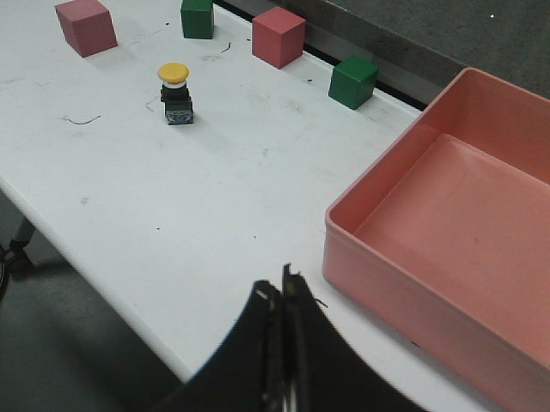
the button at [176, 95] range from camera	54.2 cm
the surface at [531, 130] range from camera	51.1 cm
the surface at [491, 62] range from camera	54.6 cm
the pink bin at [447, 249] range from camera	46.7 cm
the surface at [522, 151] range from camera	53.5 cm
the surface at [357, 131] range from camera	58.9 cm
